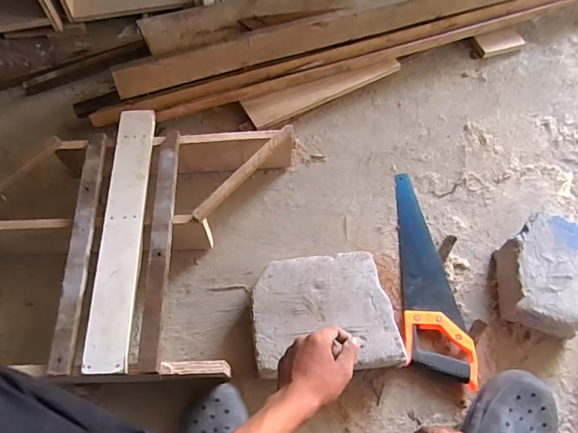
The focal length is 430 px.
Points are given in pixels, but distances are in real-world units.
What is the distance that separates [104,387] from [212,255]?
1.043ft

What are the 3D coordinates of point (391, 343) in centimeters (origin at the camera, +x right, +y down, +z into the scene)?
(17.0, 21.3, 71.5)

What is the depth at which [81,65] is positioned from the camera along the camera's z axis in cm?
107.4

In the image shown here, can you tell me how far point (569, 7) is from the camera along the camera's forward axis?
114.7 cm

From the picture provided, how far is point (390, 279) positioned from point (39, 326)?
68.1 cm

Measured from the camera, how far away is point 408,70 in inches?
42.73

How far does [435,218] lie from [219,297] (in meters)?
0.469

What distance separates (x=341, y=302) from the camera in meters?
0.744

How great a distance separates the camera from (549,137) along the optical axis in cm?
100.1

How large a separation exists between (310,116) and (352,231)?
305 millimetres

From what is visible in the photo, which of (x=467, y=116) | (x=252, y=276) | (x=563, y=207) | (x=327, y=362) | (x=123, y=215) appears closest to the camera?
(x=327, y=362)

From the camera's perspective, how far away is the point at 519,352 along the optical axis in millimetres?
782

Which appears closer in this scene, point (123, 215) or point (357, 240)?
point (123, 215)

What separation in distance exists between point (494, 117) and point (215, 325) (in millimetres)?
787

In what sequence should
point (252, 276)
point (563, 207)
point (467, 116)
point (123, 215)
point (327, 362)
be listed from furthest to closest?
1. point (467, 116)
2. point (563, 207)
3. point (252, 276)
4. point (123, 215)
5. point (327, 362)

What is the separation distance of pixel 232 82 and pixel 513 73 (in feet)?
2.242

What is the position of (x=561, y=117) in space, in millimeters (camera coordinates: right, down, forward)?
(616, -223, 1023)

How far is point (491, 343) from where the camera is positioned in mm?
781

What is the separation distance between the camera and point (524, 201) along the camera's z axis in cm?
92.0

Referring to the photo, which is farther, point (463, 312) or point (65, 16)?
point (65, 16)

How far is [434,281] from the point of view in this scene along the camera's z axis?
82.4 centimetres

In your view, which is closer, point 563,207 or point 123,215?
point 123,215

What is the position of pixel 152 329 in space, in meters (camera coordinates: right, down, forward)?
(-0.216, 0.180, 0.656)
